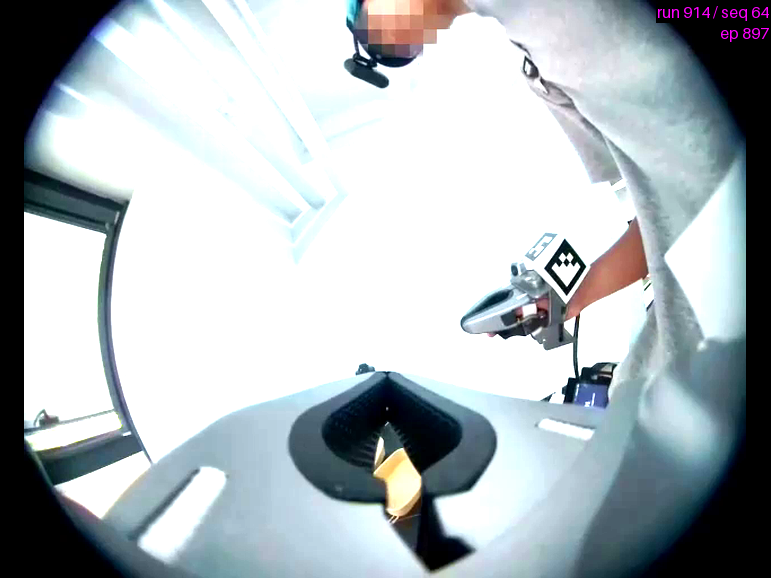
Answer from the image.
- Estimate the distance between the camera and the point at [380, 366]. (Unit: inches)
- 41.7 inches
